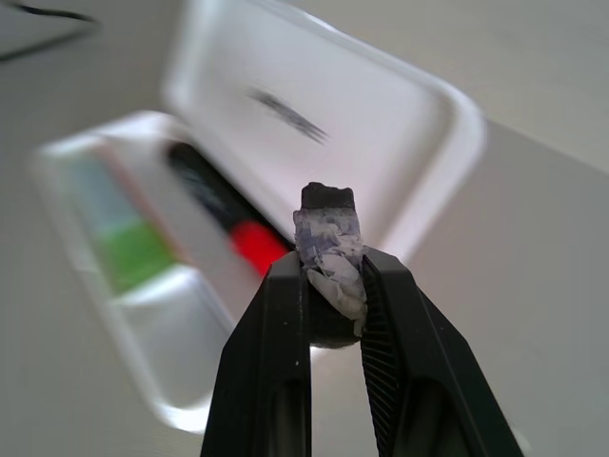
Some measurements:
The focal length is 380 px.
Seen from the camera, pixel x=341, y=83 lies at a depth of 19.1 centimeters.
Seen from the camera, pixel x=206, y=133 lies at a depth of 26.1 centimeters.
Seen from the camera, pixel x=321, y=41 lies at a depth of 19.6 centimeters.
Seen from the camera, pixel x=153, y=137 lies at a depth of 27.5 centimeters.
